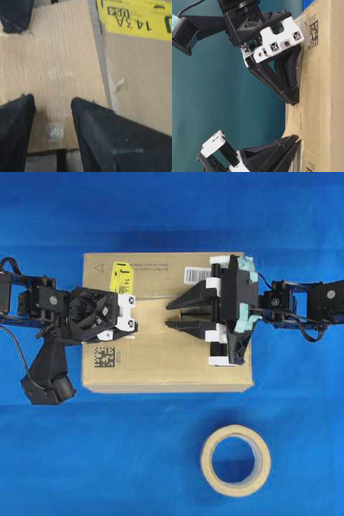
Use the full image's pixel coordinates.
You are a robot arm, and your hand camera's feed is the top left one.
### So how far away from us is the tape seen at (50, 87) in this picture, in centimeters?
18.3 centimeters

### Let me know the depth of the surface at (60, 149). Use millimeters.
170 millimeters

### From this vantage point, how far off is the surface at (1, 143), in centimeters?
10.1 centimeters

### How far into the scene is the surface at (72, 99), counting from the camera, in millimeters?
174 millimeters

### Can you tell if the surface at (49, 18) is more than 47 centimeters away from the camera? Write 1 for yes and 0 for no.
0

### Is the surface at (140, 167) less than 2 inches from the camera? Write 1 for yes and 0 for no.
0

